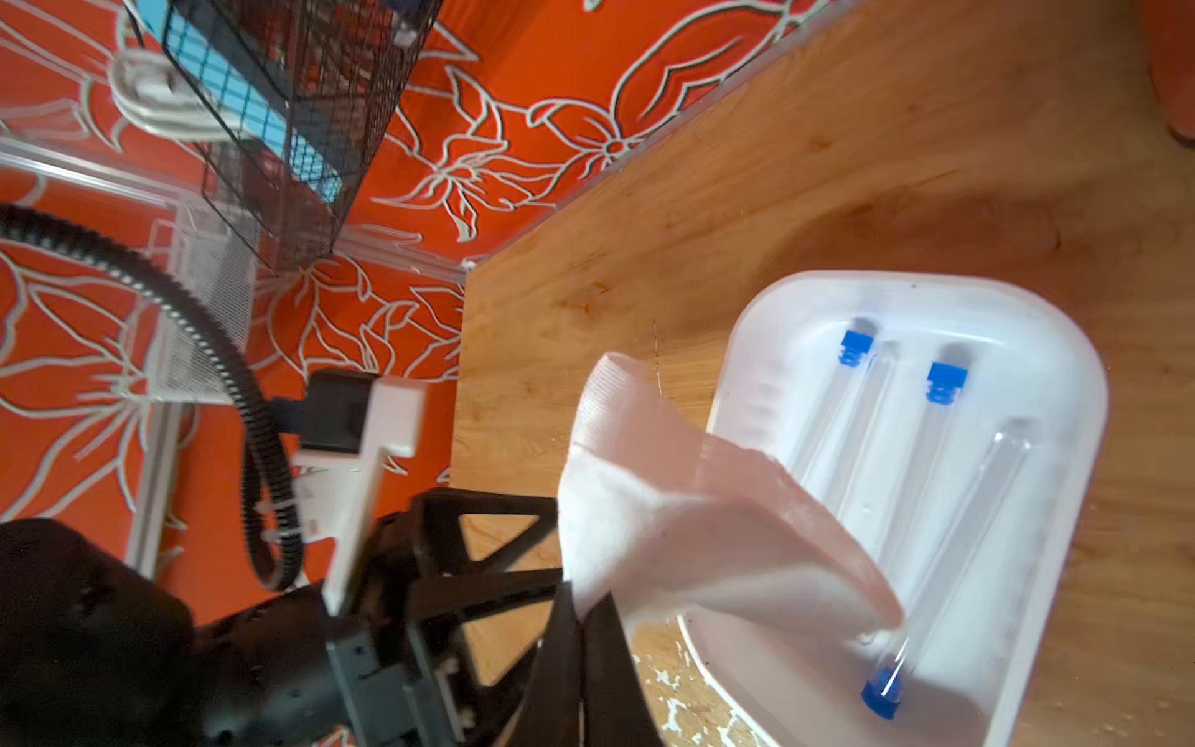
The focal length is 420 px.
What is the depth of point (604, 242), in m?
0.52
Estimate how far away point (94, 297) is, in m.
0.59
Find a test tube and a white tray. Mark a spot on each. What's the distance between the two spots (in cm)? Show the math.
Test tube: pixel (1006, 455), depth: about 21.4 cm
White tray: pixel (790, 683), depth: about 26.9 cm
Gap across the image: about 17.0 cm
Depth gap = 26.9 - 21.4 = 5.5 cm
Distance = sqrt(gap across the image^2 + depth gap^2) = sqrt(17.0^2 + 5.5^2) = 17.9 cm
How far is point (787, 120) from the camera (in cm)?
34.5
